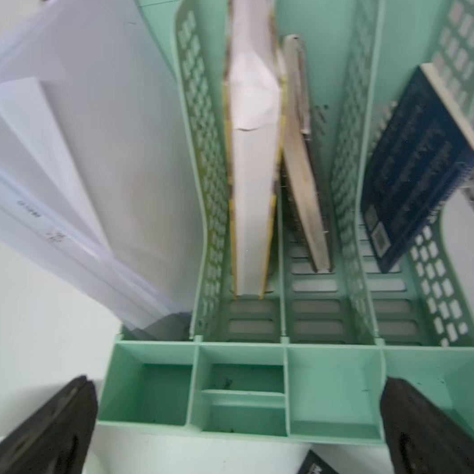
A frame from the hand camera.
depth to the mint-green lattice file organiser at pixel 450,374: 28.3 centimeters.
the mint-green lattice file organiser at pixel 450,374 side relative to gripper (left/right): Right.
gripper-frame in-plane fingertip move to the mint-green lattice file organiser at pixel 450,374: Right by 20.7 centimeters; down by 15.7 centimeters.
